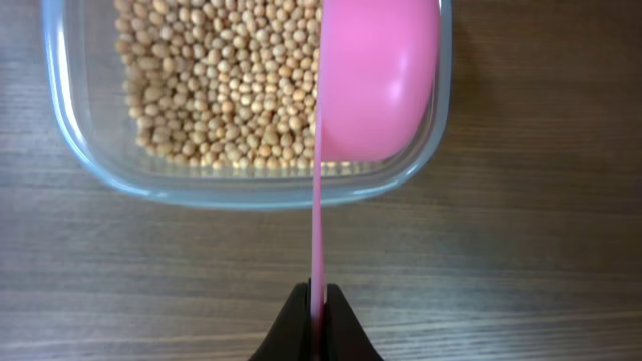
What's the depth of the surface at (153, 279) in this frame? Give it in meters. 0.205 m
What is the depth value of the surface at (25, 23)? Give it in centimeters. 18.2 cm
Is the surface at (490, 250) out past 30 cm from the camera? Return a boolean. False
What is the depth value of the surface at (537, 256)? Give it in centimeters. 23.7 cm
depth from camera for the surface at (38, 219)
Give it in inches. 7.6 in
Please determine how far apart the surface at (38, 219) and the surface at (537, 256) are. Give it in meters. 0.333 m
